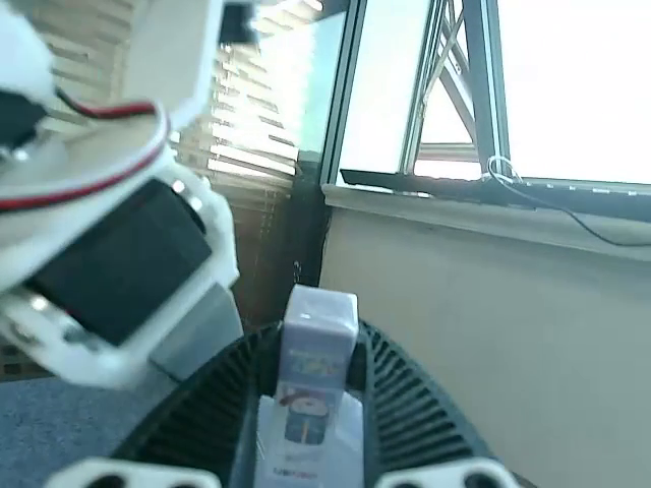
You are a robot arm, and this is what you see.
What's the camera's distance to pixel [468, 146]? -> 113 centimetres.
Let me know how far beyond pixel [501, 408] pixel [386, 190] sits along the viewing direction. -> 10 centimetres.
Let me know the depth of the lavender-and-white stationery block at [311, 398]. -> 12 centimetres.
